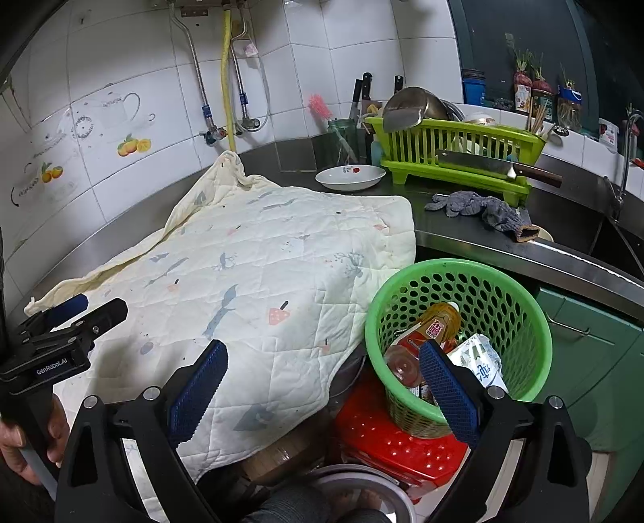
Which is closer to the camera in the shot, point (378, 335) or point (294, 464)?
point (378, 335)

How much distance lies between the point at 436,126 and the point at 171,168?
0.69 meters

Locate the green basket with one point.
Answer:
(535, 322)

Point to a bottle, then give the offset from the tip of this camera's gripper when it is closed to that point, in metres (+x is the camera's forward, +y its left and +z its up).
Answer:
(435, 326), offset (0.185, -0.159, -0.037)

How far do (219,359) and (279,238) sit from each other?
34.1 cm

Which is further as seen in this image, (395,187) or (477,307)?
(395,187)

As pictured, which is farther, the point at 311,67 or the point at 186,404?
the point at 311,67

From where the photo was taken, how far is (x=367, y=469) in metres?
0.48

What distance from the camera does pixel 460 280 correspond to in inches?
14.61

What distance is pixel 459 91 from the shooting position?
543mm

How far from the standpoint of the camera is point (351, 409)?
440mm

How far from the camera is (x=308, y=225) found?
0.44m

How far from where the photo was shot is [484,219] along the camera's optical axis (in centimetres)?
38.7

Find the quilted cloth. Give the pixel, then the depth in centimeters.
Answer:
[258, 274], 35.2 centimeters

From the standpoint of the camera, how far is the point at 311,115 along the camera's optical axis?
0.71 meters

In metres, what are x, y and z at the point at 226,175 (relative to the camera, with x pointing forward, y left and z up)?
(0.651, 0.278, 0.290)

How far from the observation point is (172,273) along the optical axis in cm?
39.4

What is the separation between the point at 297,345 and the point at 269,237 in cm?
22.1

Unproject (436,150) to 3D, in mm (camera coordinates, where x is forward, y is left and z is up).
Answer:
(455, -257, 273)

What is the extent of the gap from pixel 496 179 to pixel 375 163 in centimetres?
36.5
